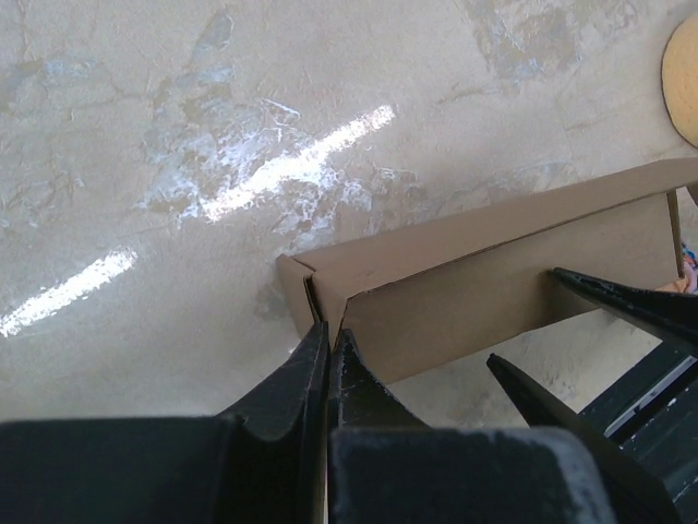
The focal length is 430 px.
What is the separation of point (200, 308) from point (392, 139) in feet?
0.492

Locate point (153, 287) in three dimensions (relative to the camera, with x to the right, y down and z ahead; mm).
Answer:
(-109, 12, 228)

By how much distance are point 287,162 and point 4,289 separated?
15.8cm

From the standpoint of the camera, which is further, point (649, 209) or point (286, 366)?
point (649, 209)

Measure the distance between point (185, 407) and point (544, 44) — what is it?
322 millimetres

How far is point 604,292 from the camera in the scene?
15.3 centimetres

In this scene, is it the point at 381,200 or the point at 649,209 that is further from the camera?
the point at 381,200

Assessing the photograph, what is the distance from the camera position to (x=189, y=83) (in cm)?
22.9

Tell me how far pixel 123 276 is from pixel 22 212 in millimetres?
57

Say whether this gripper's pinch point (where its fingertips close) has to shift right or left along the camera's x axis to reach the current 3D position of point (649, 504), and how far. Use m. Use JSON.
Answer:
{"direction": "right", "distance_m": 0.086}

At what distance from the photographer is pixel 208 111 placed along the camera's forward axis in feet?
0.762

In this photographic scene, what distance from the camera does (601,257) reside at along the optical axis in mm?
182

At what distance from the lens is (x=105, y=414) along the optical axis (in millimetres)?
224

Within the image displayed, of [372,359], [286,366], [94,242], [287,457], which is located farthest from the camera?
[94,242]

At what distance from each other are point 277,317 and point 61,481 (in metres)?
0.217

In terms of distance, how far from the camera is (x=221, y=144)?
23.5cm

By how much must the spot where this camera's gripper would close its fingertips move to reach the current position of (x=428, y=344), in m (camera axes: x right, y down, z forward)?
(0.036, 0.007, 0.019)

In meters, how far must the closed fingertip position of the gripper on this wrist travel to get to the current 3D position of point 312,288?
0.022

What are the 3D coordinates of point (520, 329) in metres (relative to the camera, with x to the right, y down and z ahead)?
(0.070, 0.027, 0.180)

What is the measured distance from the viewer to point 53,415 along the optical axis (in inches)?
8.57

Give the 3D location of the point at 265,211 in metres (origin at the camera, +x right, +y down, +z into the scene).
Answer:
(-0.051, -0.031, 0.242)

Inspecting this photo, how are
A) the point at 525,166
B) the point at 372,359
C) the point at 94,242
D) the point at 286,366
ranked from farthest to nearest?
the point at 525,166 > the point at 94,242 > the point at 372,359 > the point at 286,366

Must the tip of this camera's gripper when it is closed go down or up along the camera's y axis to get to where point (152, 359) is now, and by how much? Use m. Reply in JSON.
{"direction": "down", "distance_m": 0.027}

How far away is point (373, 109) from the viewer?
0.256 m

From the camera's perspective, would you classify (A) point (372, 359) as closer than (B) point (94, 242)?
Yes

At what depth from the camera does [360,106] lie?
0.254 meters

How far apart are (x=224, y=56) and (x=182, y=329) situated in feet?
0.499
